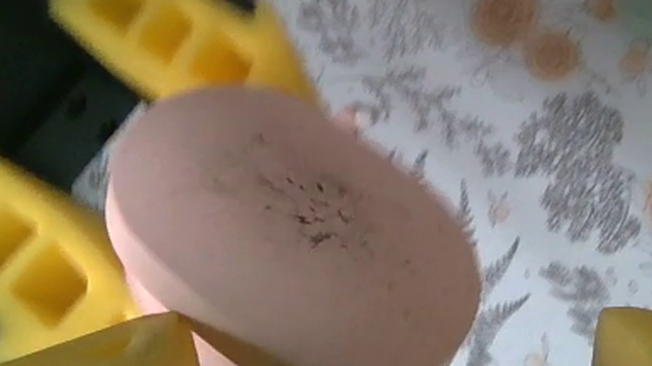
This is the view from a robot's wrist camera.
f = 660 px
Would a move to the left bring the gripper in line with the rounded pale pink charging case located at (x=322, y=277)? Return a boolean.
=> True
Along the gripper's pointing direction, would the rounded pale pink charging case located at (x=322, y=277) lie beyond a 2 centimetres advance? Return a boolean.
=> False
